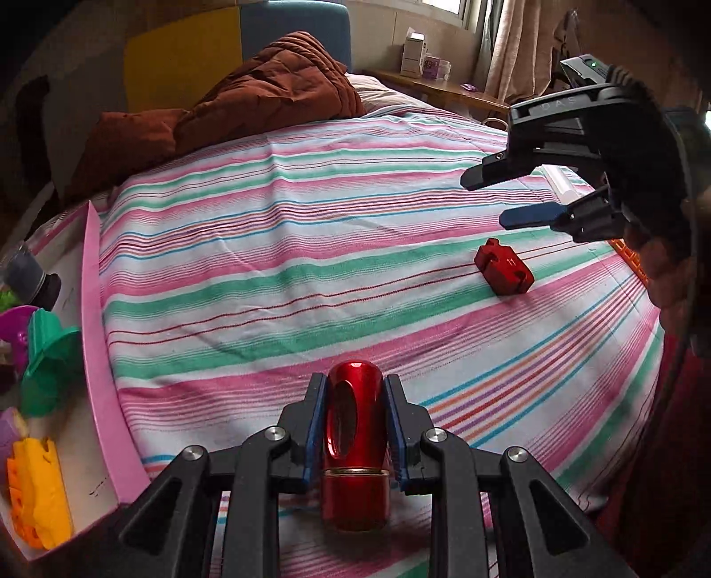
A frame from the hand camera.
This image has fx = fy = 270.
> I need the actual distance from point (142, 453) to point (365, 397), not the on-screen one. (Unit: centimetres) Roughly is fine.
11 centimetres.
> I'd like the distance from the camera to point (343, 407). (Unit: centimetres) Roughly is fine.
10 centimetres.
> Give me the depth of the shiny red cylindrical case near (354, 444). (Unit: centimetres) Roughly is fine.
9 centimetres.
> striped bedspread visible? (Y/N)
Y.
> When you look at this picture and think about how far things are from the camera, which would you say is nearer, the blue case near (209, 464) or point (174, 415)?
The camera can't see the blue case from here.
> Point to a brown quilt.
(249, 106)
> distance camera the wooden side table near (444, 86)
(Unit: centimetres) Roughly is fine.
72 centimetres.
